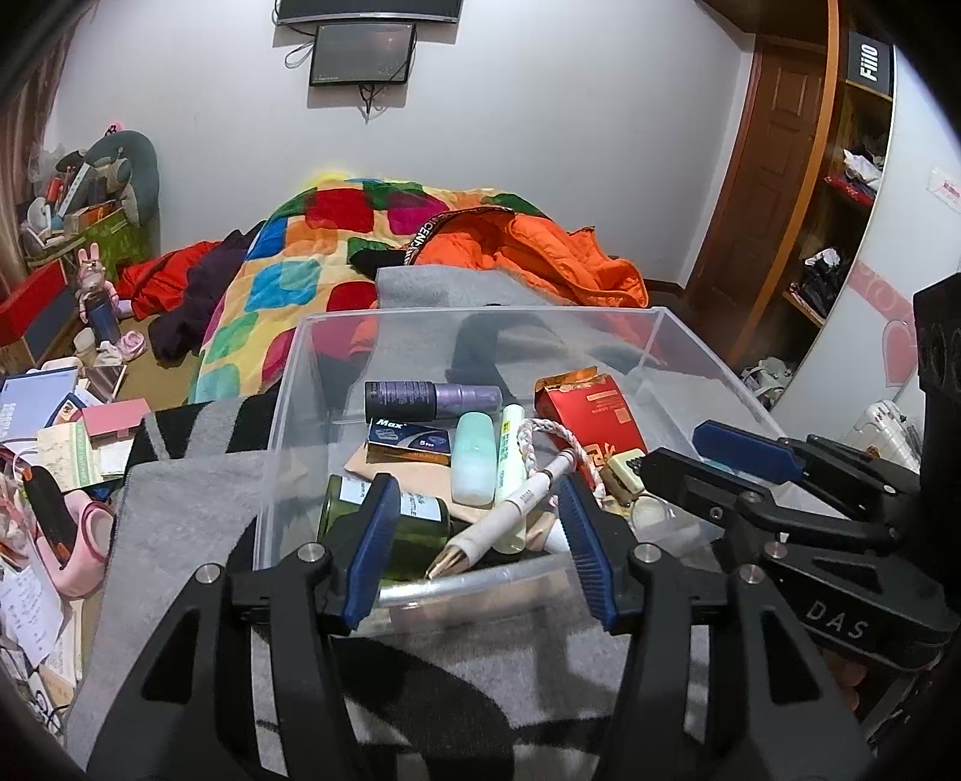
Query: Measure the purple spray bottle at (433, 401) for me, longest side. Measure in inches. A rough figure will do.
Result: ~3 inches
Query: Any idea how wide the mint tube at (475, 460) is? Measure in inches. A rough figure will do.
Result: ~1 inch
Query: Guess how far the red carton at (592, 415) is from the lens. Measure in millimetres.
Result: ~230 millimetres
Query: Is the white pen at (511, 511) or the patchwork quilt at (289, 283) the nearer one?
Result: the white pen
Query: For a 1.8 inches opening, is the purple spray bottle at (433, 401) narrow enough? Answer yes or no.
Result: yes
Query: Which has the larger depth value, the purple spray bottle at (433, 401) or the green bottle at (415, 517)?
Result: the purple spray bottle
